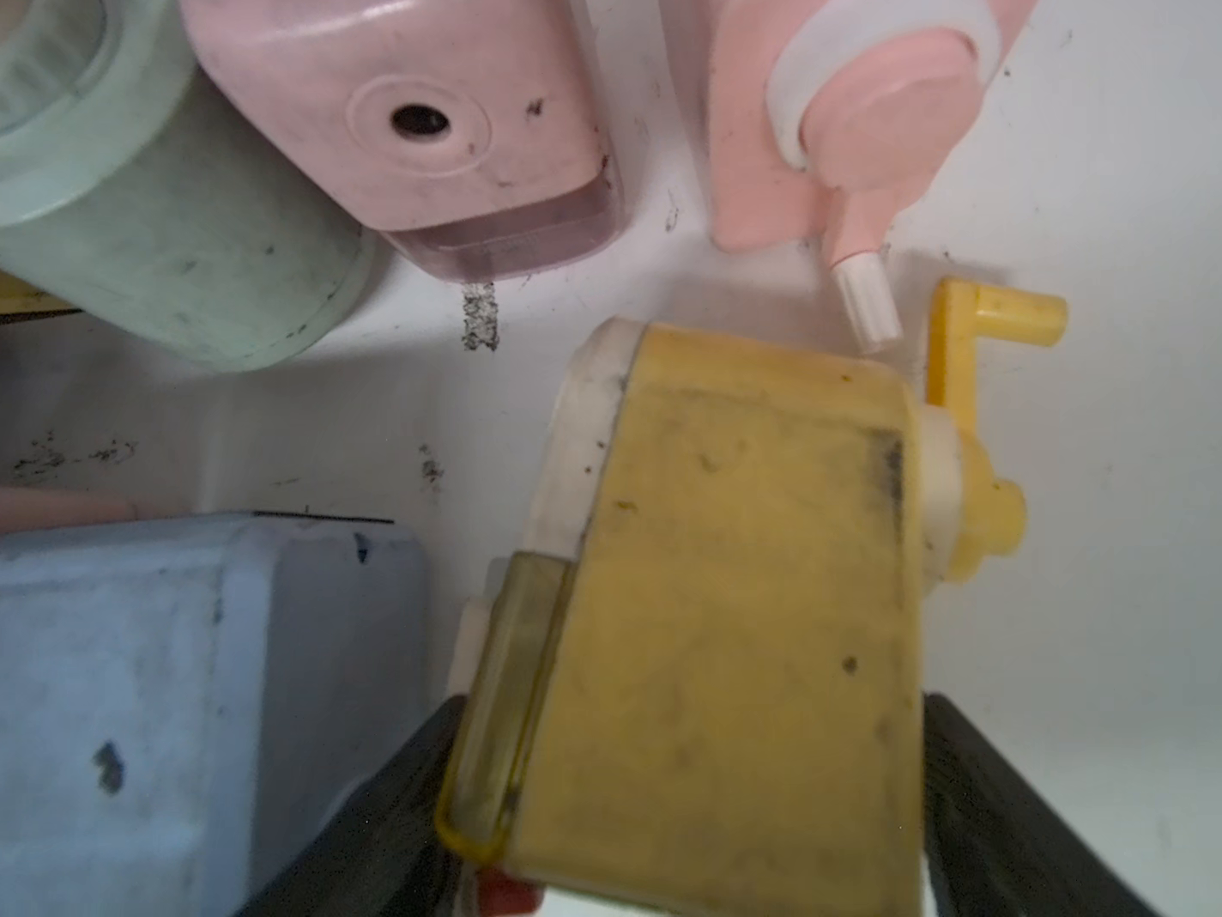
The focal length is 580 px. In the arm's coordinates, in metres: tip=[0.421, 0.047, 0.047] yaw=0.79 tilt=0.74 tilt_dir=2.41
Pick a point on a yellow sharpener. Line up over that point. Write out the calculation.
Yellow sharpener: pixel (726, 584)
Going straight down, the gripper lands at: (701, 725)
Offset right in the picture ≈ 0.005 m
Offset up in the picture ≈ 0.022 m
Picture right, in the arm's axes = (cos(yaw), sin(yaw)) = (cos(0.79), sin(0.79)) = (0.704, 0.710)
Picture up, in the arm's axes = (-sin(yaw), cos(yaw)) = (-0.710, 0.704)
Move = offset right · picture right + offset up · picture up = 0.005 · (0.704, 0.710) + 0.022 · (-0.710, 0.704) = (-0.012, 0.019) m
Goal = tip + move = (0.421, 0.047) + (-0.012, 0.019) = (0.409, 0.066) m
Length of the move = √((-0.012)² + 0.019²) = 0.022 m
Lined up before the move (within 0.02 m)? 0.022 ≥ 0.02, so no
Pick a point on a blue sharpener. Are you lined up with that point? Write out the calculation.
Blue sharpener: pixel (99, 689)
Going straight down, the gripper lands at: (701, 725)
Offset right in the picture ≈ -0.085 m
Offset up in the picture ≈ 0.007 m
Picture right, in the arm's axes = (cos(yaw), sin(yaw)) = (cos(0.79), sin(0.79)) = (0.704, 0.710)
Picture up, in the arm's axes = (-sin(yaw), cos(yaw)) = (-0.710, 0.704)
Move = offset right · picture right + offset up · picture up = -0.085 · (0.704, 0.710) + 0.007 · (-0.710, 0.704) = (-0.065, -0.055) m
Goal = tip + move = (0.421, 0.047) + (-0.065, -0.055) = (0.356, -0.008) m
Length of the move = √((-0.065)² + (-0.055)²) = 0.085 m
Lined up (within 0.02 m)? 0.085 ≥ 0.02, so no
